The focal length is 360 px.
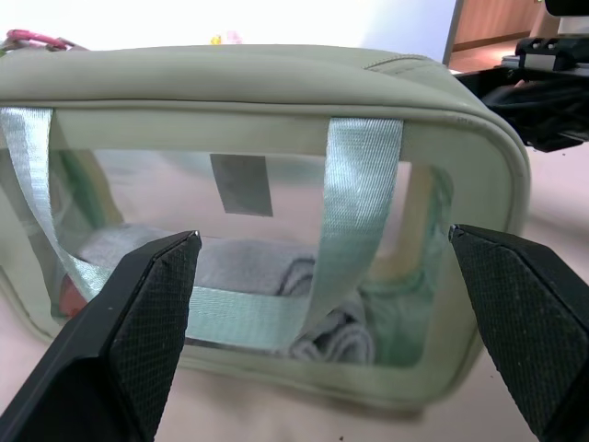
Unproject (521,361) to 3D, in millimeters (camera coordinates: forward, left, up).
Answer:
(71, -45, -28)

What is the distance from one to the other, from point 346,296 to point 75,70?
0.129m

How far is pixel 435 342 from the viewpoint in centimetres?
15.7

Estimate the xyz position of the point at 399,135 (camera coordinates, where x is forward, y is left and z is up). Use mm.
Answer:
(113, -32, 27)

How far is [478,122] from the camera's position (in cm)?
11.0

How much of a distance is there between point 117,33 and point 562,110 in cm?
63.2

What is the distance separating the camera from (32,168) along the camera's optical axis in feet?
0.461

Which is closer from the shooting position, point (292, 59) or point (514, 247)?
point (514, 247)

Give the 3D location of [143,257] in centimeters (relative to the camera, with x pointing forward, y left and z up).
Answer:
(7.8, 3.3, -0.8)

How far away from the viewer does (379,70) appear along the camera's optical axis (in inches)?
5.05

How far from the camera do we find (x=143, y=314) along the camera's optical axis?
6.7 cm

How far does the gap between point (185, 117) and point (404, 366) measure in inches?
5.76

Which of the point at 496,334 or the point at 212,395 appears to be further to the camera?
the point at 212,395

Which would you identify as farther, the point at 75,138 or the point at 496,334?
the point at 75,138

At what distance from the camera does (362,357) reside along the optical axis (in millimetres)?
179

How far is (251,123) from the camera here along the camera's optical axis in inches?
4.83

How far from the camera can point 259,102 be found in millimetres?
120

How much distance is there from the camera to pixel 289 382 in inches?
7.58

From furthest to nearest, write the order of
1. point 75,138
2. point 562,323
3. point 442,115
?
1. point 75,138
2. point 442,115
3. point 562,323

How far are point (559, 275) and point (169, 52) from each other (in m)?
0.130

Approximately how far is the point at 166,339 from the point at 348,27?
0.921 meters

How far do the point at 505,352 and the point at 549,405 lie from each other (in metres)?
0.014

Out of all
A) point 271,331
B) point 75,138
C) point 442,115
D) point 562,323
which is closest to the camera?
point 562,323
